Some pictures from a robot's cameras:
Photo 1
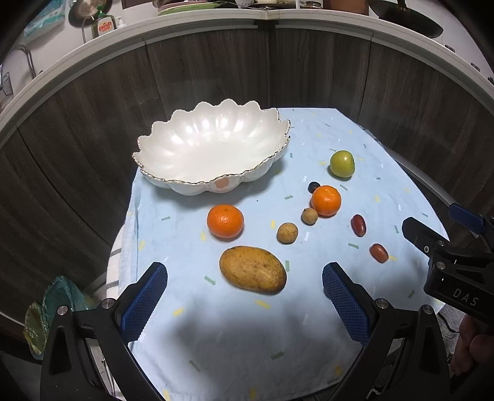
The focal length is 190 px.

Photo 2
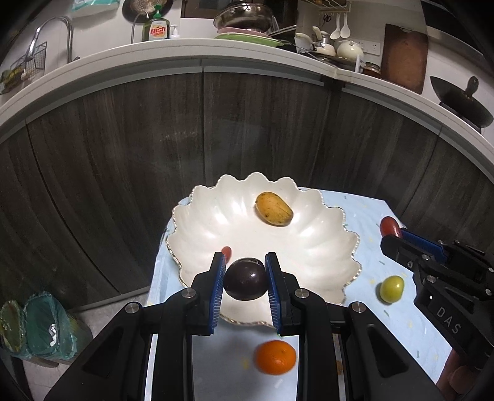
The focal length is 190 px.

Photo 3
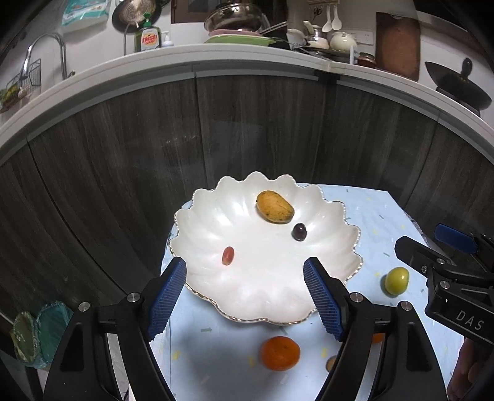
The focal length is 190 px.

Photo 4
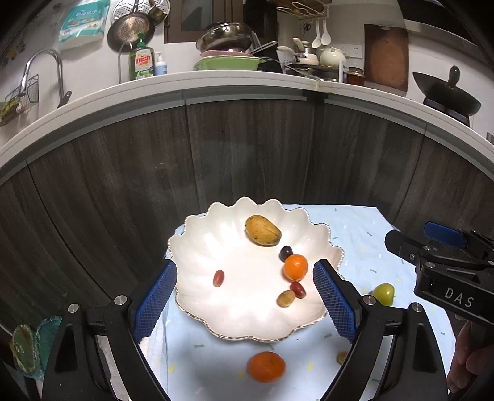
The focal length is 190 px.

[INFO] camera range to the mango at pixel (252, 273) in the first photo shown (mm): 187
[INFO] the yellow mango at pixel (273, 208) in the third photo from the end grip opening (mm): 52
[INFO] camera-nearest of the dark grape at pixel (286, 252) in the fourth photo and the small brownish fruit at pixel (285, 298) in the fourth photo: small brownish fruit
